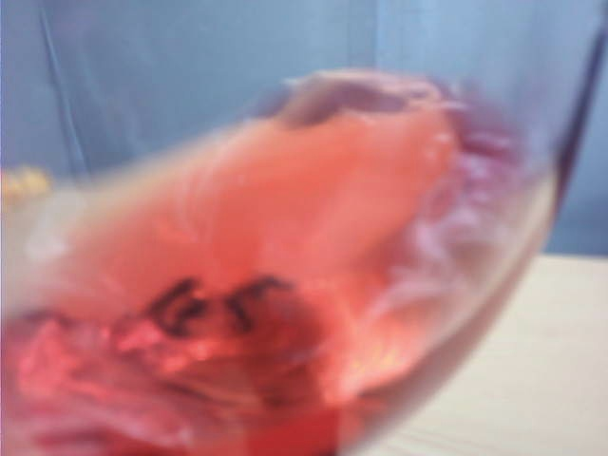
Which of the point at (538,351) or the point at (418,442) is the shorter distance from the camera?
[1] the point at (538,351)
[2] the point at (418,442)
[2] the point at (418,442)
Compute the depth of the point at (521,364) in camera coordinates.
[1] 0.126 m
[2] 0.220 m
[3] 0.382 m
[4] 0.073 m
[3] 0.382 m
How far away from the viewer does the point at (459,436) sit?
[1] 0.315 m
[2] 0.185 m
[1] 0.315 m
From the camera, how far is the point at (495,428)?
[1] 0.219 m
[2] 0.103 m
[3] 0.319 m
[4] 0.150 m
[3] 0.319 m
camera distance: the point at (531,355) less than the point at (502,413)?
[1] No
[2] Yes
[1] No
